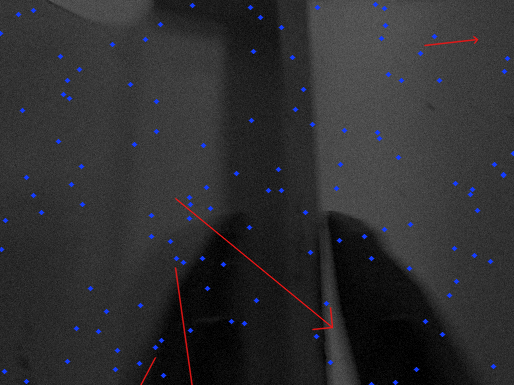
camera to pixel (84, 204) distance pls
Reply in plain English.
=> Roughly 4.1 inches.
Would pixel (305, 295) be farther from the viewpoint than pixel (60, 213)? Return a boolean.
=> false
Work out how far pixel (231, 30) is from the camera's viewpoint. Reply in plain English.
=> About 4.8 inches from the camera.
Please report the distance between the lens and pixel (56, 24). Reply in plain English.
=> It's roughly 4.6 inches from the lens.
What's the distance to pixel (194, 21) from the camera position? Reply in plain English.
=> Maybe 4.9 inches.
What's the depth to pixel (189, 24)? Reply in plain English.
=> Roughly 4.9 inches.
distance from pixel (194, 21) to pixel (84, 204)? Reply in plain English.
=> That's roughly 3.2 inches.
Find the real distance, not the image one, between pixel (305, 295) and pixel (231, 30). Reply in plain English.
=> roughly 4.0 inches
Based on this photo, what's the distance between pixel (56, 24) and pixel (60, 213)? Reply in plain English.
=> About 2.9 inches.
